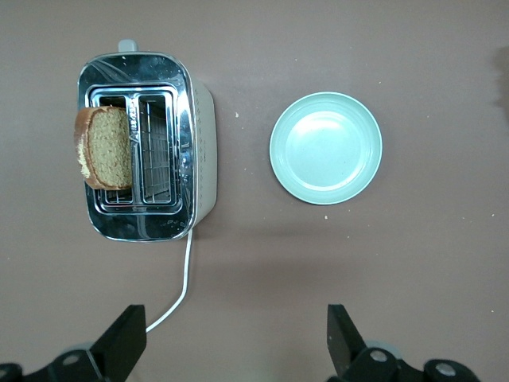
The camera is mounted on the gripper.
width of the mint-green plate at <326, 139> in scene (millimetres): 199
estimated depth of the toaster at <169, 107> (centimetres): 39.1
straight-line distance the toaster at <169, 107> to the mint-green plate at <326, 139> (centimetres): 29.2
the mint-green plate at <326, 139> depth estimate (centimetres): 56.0
